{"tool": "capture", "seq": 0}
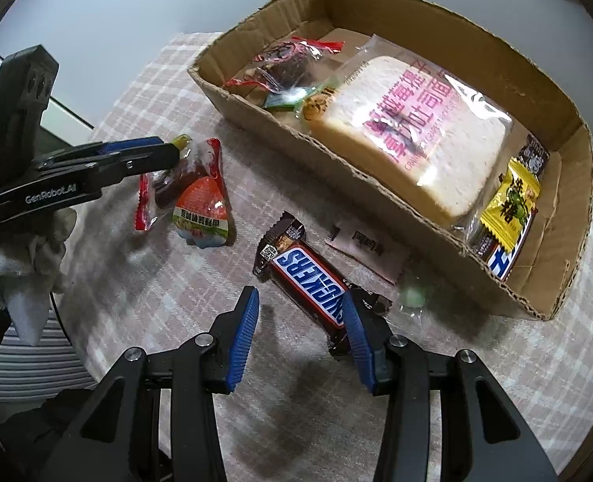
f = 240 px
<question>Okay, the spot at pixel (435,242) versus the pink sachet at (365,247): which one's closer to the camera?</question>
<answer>The spot at pixel (435,242)</answer>
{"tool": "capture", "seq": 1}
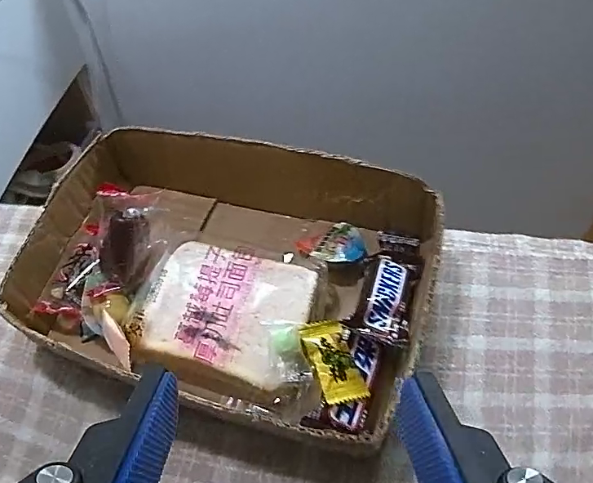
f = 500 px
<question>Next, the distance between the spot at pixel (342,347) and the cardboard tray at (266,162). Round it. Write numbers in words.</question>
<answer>Six inches</answer>
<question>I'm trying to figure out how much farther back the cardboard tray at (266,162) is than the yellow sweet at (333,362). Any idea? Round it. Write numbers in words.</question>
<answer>Three inches</answer>
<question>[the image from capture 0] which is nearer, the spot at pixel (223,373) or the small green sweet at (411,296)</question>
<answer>The spot at pixel (223,373)</answer>
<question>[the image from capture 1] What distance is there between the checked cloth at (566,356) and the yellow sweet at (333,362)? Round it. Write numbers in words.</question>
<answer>Six inches</answer>
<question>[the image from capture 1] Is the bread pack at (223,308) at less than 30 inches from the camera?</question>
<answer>Yes</answer>
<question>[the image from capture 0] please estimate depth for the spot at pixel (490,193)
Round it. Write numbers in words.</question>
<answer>Four inches</answer>
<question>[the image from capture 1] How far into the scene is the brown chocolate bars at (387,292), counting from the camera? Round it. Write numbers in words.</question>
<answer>Eleven inches</answer>
